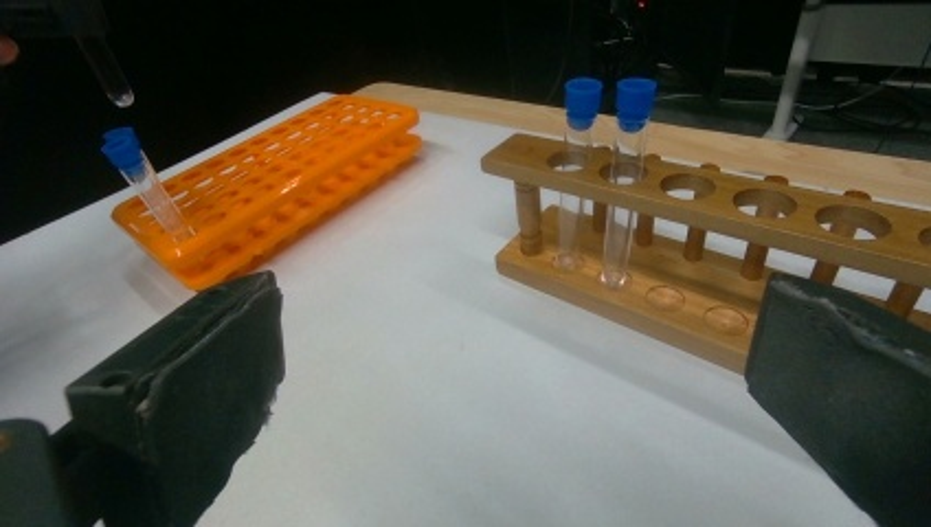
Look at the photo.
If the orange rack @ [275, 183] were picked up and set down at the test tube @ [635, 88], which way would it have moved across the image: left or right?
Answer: Right
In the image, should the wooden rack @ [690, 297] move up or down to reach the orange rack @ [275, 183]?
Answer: Up
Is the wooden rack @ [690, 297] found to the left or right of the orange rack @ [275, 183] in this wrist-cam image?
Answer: Right
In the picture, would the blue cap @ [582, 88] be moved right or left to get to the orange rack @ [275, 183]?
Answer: Left
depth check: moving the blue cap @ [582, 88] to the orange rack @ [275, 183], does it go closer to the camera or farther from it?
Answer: Farther
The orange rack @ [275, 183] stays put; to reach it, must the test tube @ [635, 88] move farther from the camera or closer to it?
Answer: Farther
